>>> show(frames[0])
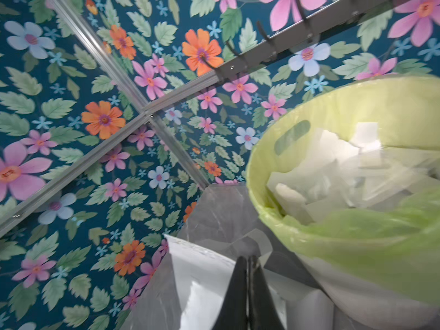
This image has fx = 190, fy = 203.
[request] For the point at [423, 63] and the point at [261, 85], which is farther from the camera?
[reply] point at [261, 85]
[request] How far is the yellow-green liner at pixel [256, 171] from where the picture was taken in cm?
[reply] 28.6
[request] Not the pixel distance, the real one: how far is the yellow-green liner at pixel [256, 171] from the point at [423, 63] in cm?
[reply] 36.8
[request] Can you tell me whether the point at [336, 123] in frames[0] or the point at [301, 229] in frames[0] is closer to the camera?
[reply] point at [301, 229] in frames[0]
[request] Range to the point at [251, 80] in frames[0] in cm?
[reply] 48.9
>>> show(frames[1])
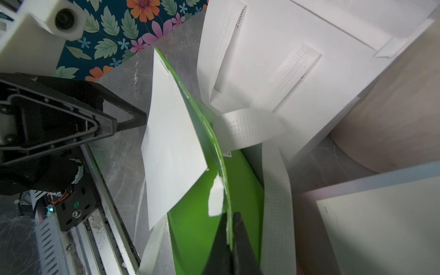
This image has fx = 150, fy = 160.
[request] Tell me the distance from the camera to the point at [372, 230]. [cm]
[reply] 10.7
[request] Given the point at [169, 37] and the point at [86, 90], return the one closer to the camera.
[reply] point at [86, 90]
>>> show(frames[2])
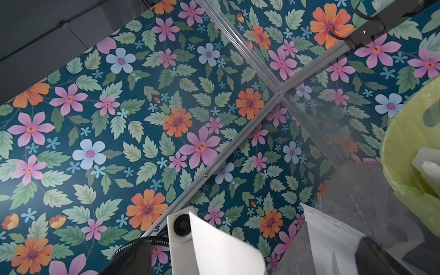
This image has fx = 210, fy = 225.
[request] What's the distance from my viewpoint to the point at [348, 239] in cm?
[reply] 28.1
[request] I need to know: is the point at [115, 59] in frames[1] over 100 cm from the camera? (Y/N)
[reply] N.
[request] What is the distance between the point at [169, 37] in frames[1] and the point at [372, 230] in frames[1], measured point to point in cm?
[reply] 65.5
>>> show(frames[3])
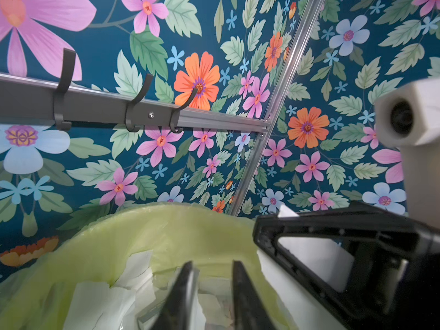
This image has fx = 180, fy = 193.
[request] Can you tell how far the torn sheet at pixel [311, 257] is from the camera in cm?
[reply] 10.7
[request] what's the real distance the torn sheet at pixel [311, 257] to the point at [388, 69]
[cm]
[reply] 59.0
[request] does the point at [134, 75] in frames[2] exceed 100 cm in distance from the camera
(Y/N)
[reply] N.
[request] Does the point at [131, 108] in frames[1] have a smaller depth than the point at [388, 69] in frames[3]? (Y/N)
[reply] Y.
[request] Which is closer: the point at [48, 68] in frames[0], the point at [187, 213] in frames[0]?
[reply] point at [48, 68] in frames[0]
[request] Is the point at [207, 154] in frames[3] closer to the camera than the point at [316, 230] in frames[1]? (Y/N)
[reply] N.
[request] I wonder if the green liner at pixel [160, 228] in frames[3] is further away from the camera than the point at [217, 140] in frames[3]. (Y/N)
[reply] N.
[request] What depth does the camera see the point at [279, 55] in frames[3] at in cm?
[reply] 54.9
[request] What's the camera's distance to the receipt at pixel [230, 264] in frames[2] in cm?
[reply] 11.6
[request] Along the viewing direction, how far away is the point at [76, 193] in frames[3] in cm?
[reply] 28.1
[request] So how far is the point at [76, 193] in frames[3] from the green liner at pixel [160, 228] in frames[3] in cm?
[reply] 14.7
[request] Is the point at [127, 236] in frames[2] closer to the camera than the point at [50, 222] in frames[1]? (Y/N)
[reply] N.
